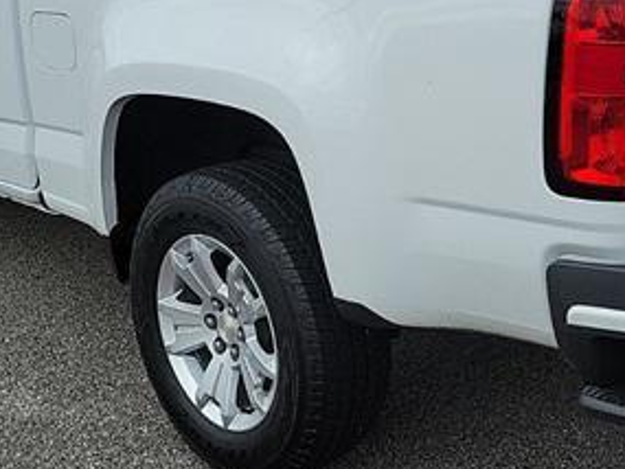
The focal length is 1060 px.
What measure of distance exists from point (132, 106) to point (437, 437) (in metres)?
1.26

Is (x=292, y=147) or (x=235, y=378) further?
(x=235, y=378)

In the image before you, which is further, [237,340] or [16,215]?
[16,215]

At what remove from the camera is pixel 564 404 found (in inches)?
126

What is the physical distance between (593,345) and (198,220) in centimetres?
109

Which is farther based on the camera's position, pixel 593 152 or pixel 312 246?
pixel 312 246

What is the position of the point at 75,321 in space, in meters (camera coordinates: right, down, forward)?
(-0.86, 0.31, 3.98)

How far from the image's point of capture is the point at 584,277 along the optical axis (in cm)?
198

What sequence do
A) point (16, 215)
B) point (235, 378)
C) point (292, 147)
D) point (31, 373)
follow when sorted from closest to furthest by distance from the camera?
1. point (292, 147)
2. point (235, 378)
3. point (31, 373)
4. point (16, 215)

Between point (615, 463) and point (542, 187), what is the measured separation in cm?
117

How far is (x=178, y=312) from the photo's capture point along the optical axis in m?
2.97

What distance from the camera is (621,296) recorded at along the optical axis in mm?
1950

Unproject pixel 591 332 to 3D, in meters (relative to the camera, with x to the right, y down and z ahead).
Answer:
(0.53, 0.18, 1.99)

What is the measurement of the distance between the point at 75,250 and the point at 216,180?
218cm

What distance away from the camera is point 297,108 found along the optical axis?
235cm

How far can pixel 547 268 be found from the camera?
205 centimetres

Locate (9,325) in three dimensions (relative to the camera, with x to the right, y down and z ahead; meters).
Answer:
(-1.09, 0.32, 3.97)

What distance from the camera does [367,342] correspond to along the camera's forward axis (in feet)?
8.48

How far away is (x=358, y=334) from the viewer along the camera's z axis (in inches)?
101

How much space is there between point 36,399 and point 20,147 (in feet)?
2.58

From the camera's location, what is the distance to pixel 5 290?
169 inches

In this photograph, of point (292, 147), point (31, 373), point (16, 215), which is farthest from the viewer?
point (16, 215)

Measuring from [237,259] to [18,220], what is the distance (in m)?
2.77
